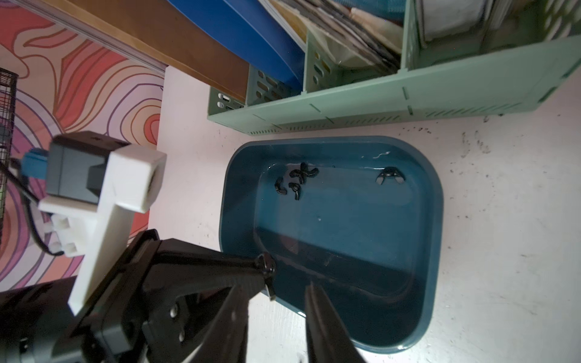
- What distance is the point at (468, 32) from the camera at?
- 18.6 cm
- Find the depth of the lone nut at pixel (388, 173).
- 22.1 cm
- How far from the camera would you say the mint-green file holder at pixel (377, 97) is?
- 17.9 cm
